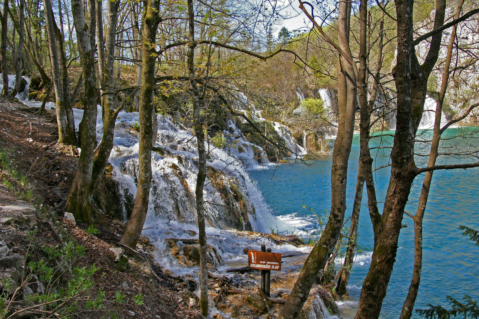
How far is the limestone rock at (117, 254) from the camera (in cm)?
453.9
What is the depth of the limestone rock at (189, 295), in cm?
469.1
